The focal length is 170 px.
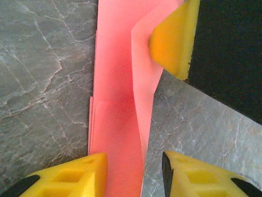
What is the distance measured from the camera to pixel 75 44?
93 millimetres

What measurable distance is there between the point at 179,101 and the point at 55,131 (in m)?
0.112

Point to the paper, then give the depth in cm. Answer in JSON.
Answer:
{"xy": [116, 81], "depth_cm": 10.7}

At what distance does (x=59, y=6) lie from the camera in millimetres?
89

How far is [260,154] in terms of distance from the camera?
1.115 feet

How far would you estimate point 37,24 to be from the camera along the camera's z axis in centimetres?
8.2

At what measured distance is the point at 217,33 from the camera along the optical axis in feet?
0.205

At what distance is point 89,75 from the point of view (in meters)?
0.098

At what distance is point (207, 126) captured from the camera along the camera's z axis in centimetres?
19.2

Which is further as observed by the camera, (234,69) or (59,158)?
(59,158)

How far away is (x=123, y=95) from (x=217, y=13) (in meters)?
0.068

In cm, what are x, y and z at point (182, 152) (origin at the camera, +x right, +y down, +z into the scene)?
(4.8, 5.0, 15.7)

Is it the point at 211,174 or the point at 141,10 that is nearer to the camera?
the point at 211,174

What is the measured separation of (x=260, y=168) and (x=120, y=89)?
0.376 meters

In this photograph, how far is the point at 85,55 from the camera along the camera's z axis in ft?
0.320

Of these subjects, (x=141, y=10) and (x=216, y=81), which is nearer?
(x=216, y=81)

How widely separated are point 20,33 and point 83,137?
2.38 inches

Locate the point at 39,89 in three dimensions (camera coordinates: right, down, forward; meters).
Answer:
(-0.045, -0.004, 0.081)
